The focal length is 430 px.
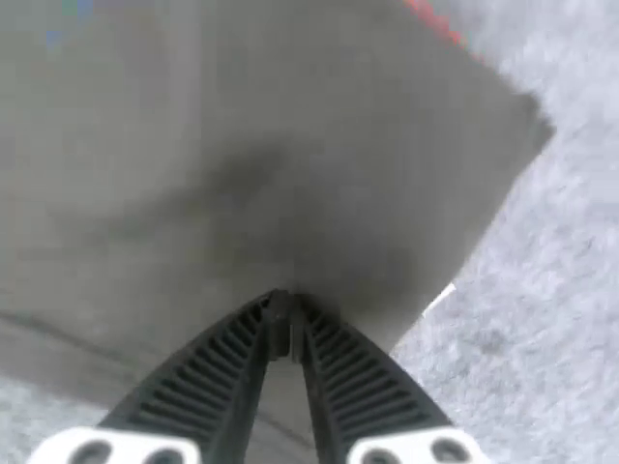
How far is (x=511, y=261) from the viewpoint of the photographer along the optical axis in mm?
210

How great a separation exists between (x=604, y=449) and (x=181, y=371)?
23.6cm

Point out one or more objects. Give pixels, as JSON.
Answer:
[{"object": "dark shirt", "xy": [250, 145]}]

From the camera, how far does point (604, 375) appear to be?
0.723 feet

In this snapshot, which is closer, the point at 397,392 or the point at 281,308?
the point at 397,392

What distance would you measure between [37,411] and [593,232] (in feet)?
0.909

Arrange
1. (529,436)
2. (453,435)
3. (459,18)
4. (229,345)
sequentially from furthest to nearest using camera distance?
(529,436)
(459,18)
(229,345)
(453,435)

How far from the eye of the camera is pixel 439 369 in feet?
0.704

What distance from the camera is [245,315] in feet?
0.399

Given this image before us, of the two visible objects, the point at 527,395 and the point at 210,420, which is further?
the point at 527,395

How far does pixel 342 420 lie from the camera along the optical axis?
0.085m

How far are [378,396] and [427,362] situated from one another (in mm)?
134

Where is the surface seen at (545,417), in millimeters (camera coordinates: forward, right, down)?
(222, 115, 94)

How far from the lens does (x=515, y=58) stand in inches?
7.78

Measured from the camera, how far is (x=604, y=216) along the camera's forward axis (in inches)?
8.25

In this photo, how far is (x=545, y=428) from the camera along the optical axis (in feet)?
0.729

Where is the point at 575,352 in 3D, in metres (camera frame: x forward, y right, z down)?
(0.218, 0.128, 0.060)
